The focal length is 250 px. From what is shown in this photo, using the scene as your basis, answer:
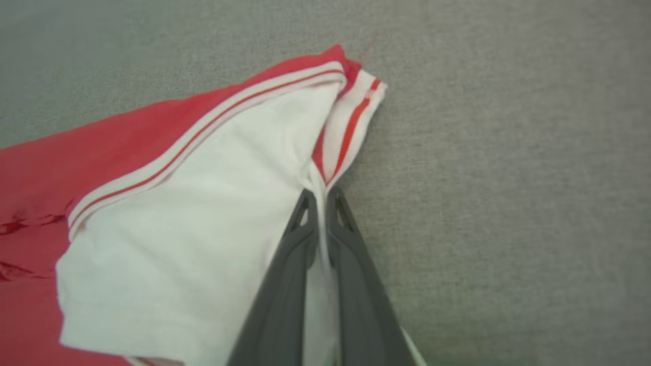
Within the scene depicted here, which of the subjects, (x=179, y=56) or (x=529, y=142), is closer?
(x=529, y=142)

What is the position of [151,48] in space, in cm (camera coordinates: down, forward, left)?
(-9.7, 18.1, 12.9)

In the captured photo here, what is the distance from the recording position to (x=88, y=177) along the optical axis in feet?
0.475

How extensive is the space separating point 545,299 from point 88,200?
9.14 inches

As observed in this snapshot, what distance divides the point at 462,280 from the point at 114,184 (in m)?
0.187

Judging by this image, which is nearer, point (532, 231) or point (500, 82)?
point (532, 231)

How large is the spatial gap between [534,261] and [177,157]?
181 millimetres

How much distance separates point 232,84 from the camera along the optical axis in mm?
153

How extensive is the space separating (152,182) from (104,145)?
5.3 cm

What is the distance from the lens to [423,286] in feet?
0.349

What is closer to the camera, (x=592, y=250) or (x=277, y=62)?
(x=592, y=250)

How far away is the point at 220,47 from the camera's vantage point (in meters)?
0.166

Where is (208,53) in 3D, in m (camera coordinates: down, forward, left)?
(-0.085, 0.166, 0.078)

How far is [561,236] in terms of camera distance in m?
0.104

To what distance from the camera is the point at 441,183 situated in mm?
117

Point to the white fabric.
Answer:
(203, 214)

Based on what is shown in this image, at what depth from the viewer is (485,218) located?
4.32 inches

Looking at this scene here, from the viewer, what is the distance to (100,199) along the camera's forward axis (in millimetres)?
136
